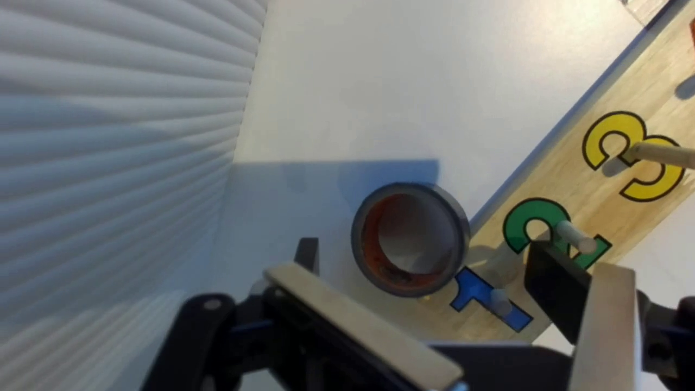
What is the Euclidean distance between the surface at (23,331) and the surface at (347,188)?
Roughly 127 millimetres
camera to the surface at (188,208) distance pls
Roughly 153 millimetres
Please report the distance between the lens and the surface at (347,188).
Roughly 187 millimetres
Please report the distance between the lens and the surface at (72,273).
Roughly 96 millimetres
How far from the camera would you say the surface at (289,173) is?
Roughly 189 millimetres
